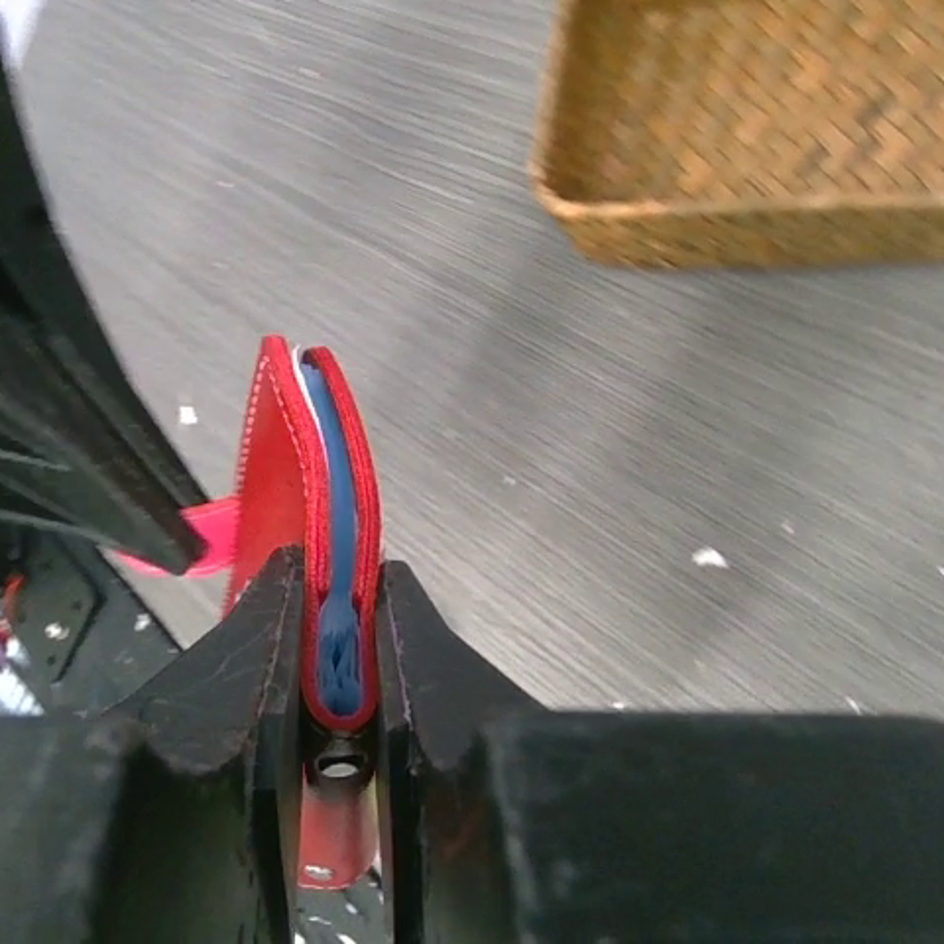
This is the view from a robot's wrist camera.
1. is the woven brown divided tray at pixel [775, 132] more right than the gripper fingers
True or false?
true
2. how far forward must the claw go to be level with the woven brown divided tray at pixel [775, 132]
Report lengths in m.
0.197
